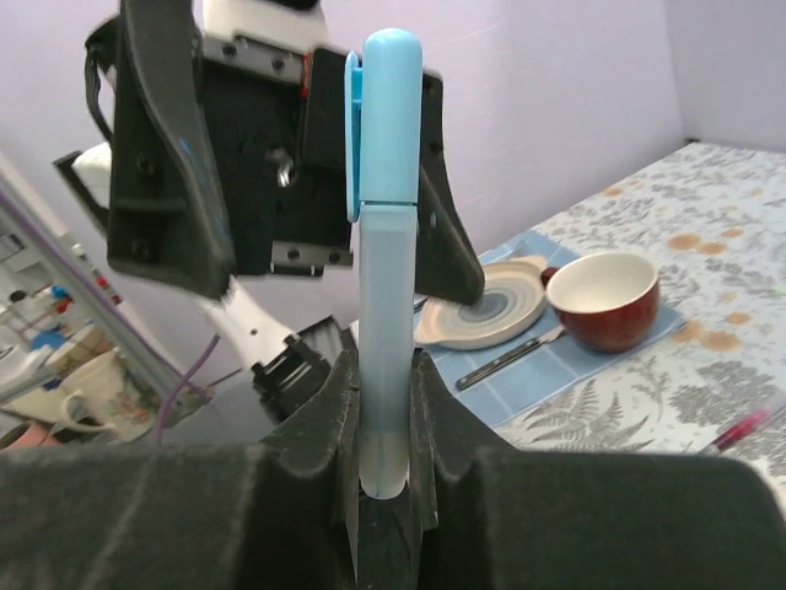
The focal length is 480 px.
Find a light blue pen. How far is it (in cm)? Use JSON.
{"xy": [383, 91], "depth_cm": 10.9}
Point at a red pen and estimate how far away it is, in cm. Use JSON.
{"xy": [765, 411], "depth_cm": 39.9}
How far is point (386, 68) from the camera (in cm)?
10.8
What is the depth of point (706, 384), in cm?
44.9
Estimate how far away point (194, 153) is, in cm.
13.8
